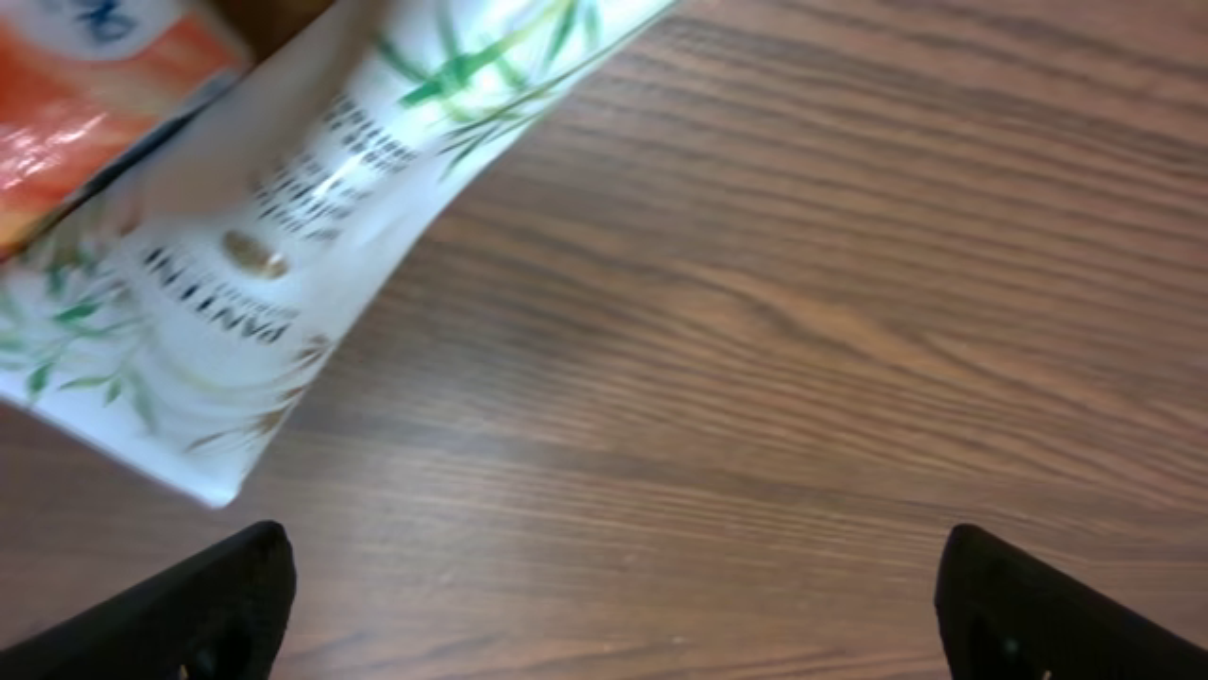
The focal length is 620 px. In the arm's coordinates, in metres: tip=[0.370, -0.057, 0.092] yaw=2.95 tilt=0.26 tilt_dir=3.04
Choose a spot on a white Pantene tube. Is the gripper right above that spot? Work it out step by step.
White Pantene tube: at (185, 299)
Where the gripper would land: (519, 315)
Gap right in the picture ≈ -0.072 m
Gap up in the picture ≈ 0.025 m
Picture right, in the arm's axes = (cos(yaw), sin(yaw)) = (cos(2.95), sin(2.95)) = (-0.982, 0.190)
Picture up, in the arm's axes = (-sin(yaw), cos(yaw)) = (-0.190, -0.982)
Move = gap right × picture right + gap up × picture up = -0.072 × (-0.982, 0.190) + 0.025 × (-0.190, -0.982) = (0.066, -0.038) m
Goal = tip + move = (0.370, -0.057) + (0.066, -0.038) = (0.436, -0.095) m
Distance to move = √(0.066² + (-0.038)²) = 0.076 m
Lined up (within 0.02 m)? 0.076 ≥ 0.02, so no
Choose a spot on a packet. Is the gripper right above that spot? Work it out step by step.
Packet: at (116, 65)
Where the gripper would land: (519, 315)
Gap right in the picture ≈ -0.075 m
Gap up in the picture ≈ 0.069 m
Picture right, in the arm's axes = (cos(yaw), sin(yaw)) = (cos(2.95), sin(2.95)) = (-0.982, 0.190)
Picture up, in the arm's axes = (-sin(yaw), cos(yaw)) = (-0.190, -0.982)
Move = gap right × picture right + gap up × picture up = -0.075 × (-0.982, 0.190) + 0.069 × (-0.190, -0.982) = (0.061, -0.082) m
Goal = tip + move = (0.370, -0.057) + (0.061, -0.082) = (0.431, -0.139) m
Distance to move = √(0.061² + (-0.082)²) = 0.102 m
Lined up (within 0.02 m)? 0.102 ≥ 0.02, so no
